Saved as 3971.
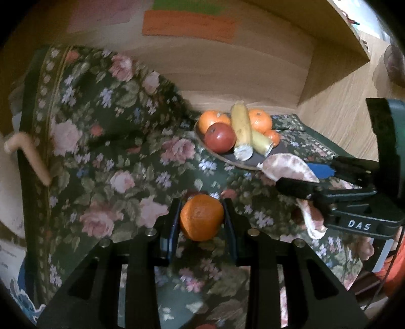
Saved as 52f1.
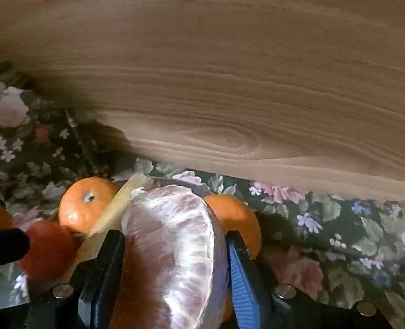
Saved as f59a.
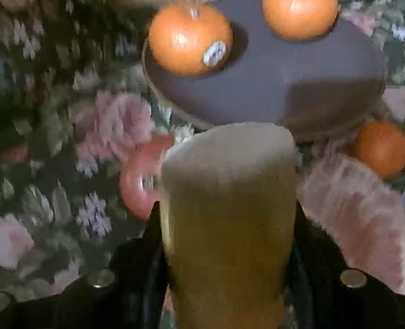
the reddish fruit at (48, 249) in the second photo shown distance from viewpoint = 0.167 m
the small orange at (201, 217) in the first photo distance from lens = 0.093 m
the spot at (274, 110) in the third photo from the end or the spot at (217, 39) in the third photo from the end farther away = the spot at (274, 110) in the third photo from the end
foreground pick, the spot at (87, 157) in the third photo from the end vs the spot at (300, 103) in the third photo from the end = the spot at (87, 157) in the third photo from the end
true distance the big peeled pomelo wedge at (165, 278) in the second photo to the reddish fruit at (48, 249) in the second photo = 0.119 m
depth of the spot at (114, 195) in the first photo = 0.175 m
